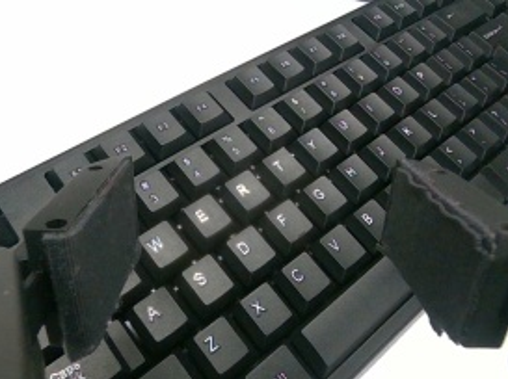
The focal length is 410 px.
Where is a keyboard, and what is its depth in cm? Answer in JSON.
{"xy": [471, 86], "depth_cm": 19.6}
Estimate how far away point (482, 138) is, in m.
0.181
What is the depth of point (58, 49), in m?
0.200
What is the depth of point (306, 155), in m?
0.163
